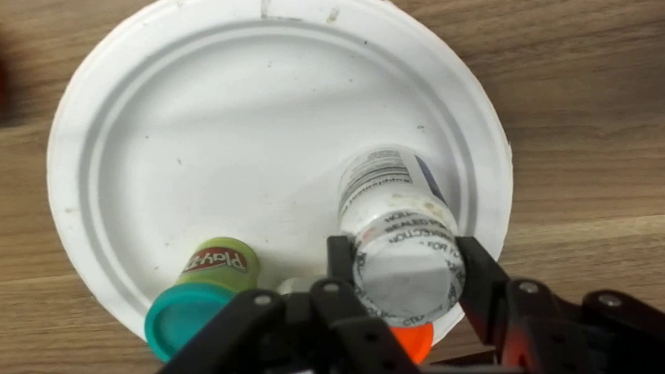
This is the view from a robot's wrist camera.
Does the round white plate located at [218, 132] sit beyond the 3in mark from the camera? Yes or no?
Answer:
Yes
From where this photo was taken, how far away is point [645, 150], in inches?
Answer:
Approximately 8.8in.
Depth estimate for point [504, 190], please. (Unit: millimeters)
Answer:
Roughly 211mm.
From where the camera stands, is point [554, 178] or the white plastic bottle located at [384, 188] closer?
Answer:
It's the white plastic bottle located at [384, 188].
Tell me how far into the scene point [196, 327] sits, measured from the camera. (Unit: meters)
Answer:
It's 0.205m away.
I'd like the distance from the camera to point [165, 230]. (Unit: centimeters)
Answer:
Maybe 24.1cm.
